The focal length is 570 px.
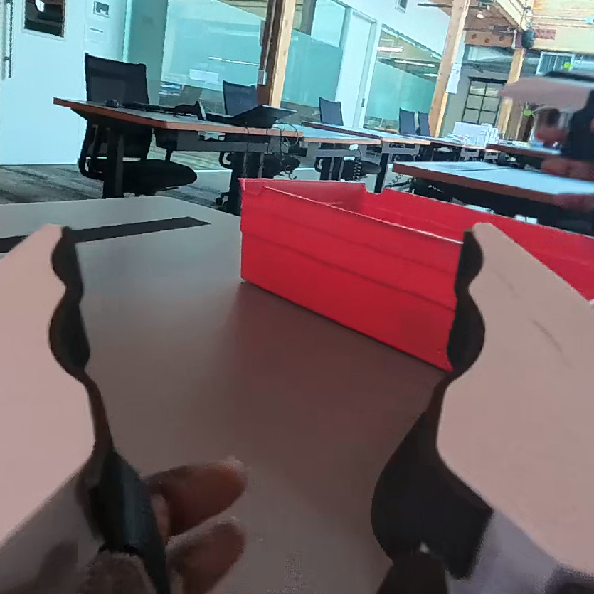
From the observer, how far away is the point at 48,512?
2.58 inches

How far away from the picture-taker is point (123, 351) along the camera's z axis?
0.389m

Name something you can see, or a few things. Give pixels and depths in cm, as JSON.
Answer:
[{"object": "red bin", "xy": [365, 260], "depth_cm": 47.2}]

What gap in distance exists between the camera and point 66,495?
6.7cm

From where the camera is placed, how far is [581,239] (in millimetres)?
529

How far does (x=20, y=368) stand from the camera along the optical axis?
83mm

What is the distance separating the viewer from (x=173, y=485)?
24.0 centimetres
